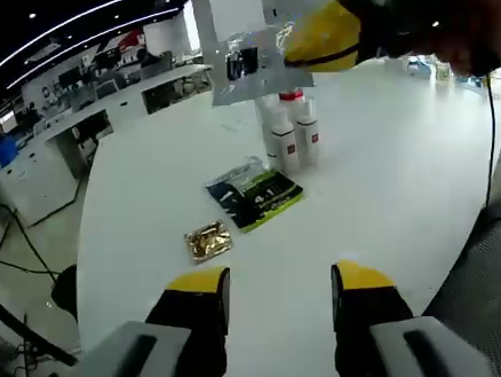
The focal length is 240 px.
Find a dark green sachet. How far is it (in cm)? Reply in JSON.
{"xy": [257, 194], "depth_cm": 38.1}
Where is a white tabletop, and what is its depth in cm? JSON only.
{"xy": [381, 177], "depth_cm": 36.8}
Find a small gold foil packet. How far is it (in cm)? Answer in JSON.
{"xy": [207, 240], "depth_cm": 31.5}
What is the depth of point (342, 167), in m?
0.410
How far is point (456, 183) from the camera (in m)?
0.310
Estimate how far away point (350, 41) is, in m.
0.124
